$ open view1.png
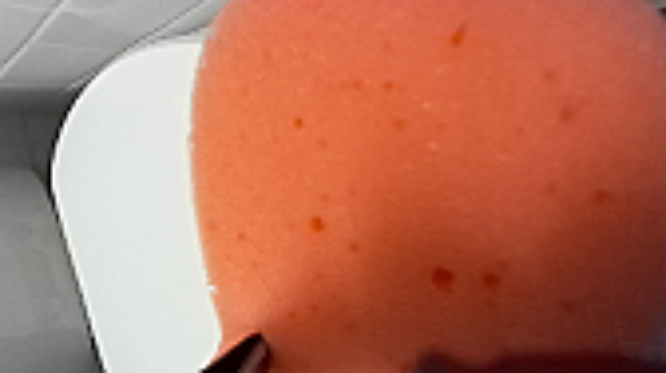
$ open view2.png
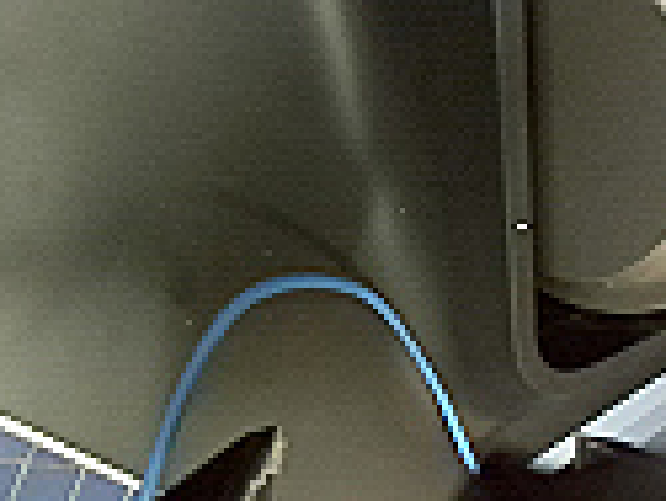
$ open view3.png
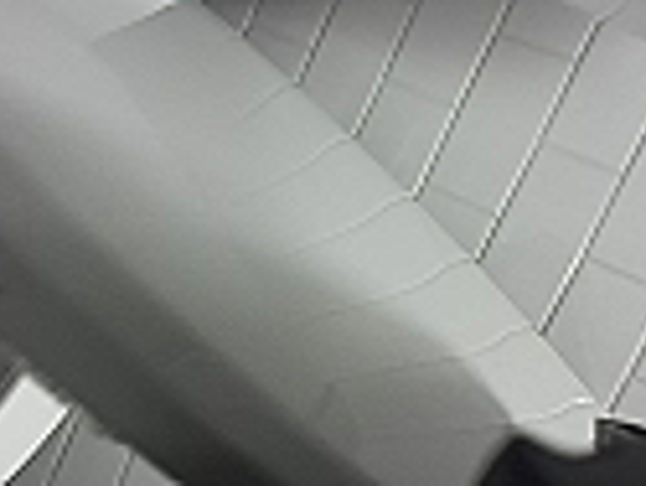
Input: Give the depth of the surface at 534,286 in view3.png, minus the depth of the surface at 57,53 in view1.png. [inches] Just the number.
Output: 4
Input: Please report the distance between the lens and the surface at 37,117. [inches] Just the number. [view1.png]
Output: 23
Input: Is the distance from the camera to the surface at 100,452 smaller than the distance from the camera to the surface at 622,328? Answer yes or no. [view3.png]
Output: no
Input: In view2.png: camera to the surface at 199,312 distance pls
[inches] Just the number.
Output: 6
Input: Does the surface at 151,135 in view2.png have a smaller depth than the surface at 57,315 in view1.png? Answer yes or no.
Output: yes
